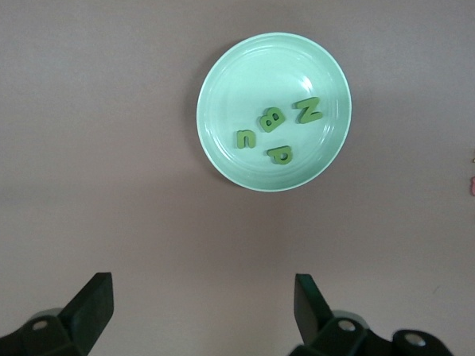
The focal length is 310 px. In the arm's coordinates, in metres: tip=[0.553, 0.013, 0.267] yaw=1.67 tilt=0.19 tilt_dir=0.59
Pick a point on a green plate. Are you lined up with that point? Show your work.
Green plate: at (244, 75)
Going straight down, the gripper lands at: (197, 170)
Offset right in the picture ≈ 0.065 m
Offset up in the picture ≈ 0.125 m
Picture right, in the arm's axes = (cos(yaw), sin(yaw)) = (cos(1.67), sin(1.67)) = (-0.099, 0.995)
Picture up, in the arm's axes = (-sin(yaw), cos(yaw)) = (-0.995, -0.099)
Move = offset right × picture right + offset up × picture up = 0.065 × (-0.099, 0.995) + 0.125 × (-0.995, -0.099) = (-0.131, 0.052) m
Target = tip + move = (0.553, 0.013) + (-0.131, 0.052) = (0.422, 0.065) m
Distance to move = √((-0.131)² + 0.052²) = 0.141 m
Lined up (within 0.02 m)? 0.141 ≥ 0.02, so no
